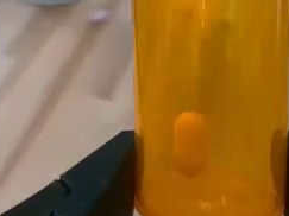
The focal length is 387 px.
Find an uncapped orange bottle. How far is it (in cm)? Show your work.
Position in the image: (208, 81)
Edge pixels: (133, 81), (288, 81)
Apparent size = 288 − 133 = 155 px
True size ≈ 3.7 cm
Distance from the camera = focal length × true size / apparent size = 387 × 3.7 / 155 = 9.2 cm
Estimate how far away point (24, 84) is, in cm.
35.8
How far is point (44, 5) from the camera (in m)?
0.42
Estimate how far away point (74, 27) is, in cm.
41.1
